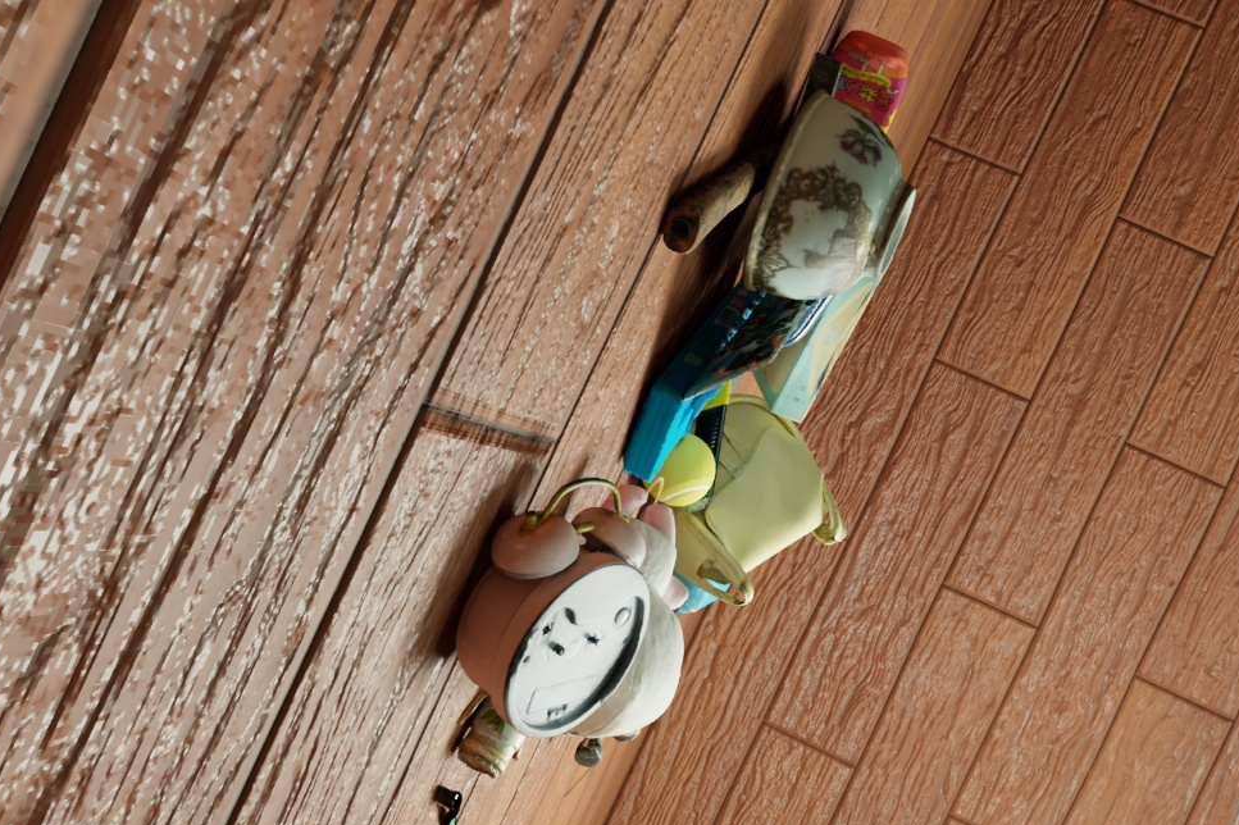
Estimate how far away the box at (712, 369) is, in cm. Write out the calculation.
Edge pixels: (635, 477), (824, 298)
Physical size across the line of sight: about 21.8 cm
Apparent size = sqrt((824 - 635)^2 + (477 - 298)^2) = 260 px
Focal length: about 1180 px
Distance from the camera = focal length * physical size / apparent size = 1180 * 21.8 / 260 = 98.9 cm
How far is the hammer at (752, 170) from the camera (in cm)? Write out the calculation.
Edge pixels: (839, 70), (664, 244)
Physical size across the line of sight: about 17.8 cm
Apparent size = sqrt((839 - 664)^2 + (244 - 70)^2) = 247 px
Distance from the camera = focal length * physical size / apparent size = 1180 * 17.8 / 247 = 85.0 cm
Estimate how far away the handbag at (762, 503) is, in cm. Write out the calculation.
Edge pixels: (674, 572), (829, 488)
Physical size across the line of sight: about 17.1 cm
Apparent size = sqrt((829 - 674)^2 + (572 - 488)^2) = 176 px
Distance from the camera = focal length * physical size / apparent size = 1180 * 17.1 / 176 = 114.6 cm
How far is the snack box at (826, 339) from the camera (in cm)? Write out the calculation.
Edge pixels: (867, 274), (786, 419)
Physical size across the line of sight: about 17.0 cm
Apparent size = sqrt((867 - 786)^2 + (419 - 274)^2) = 166 px
Distance from the camera = focal length * physical size / apparent size = 1180 * 17.0 / 166 = 120.8 cm
